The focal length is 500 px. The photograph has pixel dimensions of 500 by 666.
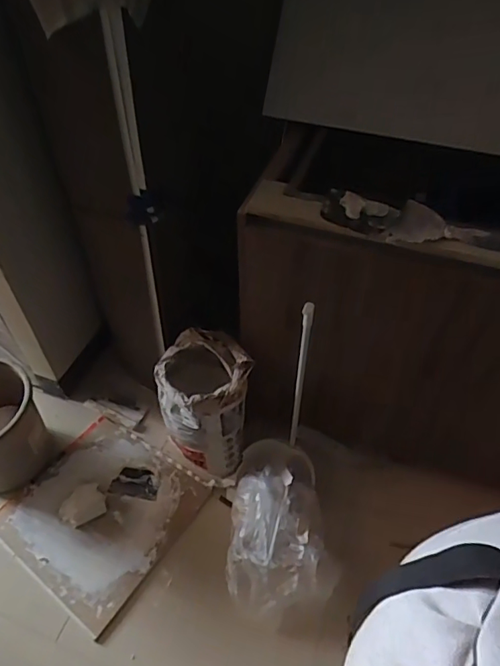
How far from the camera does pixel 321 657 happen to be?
118.2 cm

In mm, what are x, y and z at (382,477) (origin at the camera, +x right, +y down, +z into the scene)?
(346, 380, 1306)

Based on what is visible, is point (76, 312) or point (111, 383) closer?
point (76, 312)

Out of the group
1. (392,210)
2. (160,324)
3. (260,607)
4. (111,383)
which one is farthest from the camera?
(111,383)

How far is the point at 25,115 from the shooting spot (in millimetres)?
1063

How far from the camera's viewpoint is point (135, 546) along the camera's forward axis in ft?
4.433

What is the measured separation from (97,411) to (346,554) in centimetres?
86.8

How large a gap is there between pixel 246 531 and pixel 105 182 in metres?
0.912

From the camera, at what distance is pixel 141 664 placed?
1164mm

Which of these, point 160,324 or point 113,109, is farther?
point 160,324

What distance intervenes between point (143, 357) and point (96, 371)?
15.4 cm

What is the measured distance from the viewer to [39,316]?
140.7 cm

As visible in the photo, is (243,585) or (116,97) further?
(243,585)

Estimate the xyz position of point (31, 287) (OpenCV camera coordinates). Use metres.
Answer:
(-0.593, -0.124, 1.352)

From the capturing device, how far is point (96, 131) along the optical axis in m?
1.025

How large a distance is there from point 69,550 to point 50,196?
919 mm

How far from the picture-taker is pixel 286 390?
145.4cm

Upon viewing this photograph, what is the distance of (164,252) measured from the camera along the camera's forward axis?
4.206 feet

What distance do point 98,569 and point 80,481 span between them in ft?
0.815

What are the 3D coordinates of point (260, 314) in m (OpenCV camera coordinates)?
(0.026, -0.047, 1.300)

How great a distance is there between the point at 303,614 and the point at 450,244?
0.952 m

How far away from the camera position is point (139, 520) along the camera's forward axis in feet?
4.556

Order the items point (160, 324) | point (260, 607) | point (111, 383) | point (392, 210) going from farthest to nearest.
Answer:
1. point (111, 383)
2. point (160, 324)
3. point (260, 607)
4. point (392, 210)
